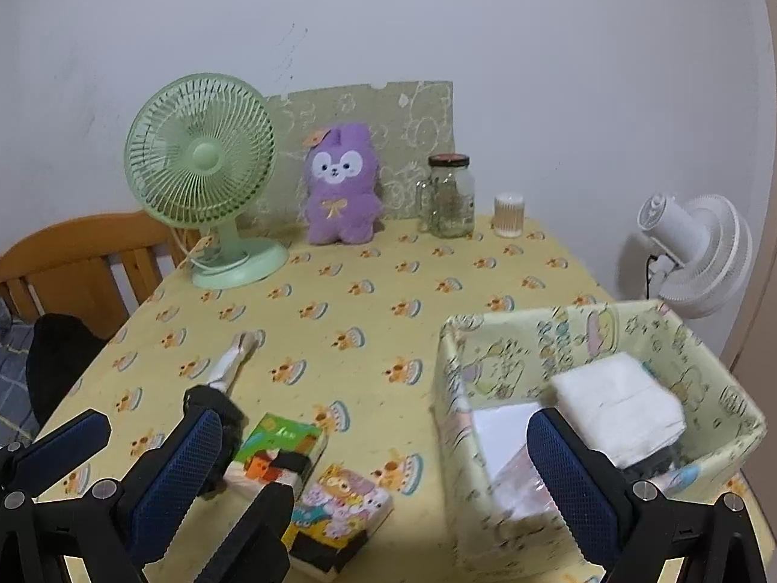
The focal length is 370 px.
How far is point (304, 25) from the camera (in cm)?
53.8
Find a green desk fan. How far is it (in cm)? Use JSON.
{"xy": [205, 174], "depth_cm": 41.9}
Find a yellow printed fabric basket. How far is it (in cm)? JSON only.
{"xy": [452, 366], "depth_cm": 20.6}
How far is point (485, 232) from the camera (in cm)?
65.4
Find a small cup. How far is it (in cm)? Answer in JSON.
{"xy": [510, 216], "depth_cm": 60.4}
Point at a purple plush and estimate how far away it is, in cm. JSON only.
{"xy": [341, 186], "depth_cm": 60.5}
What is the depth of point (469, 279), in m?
0.499
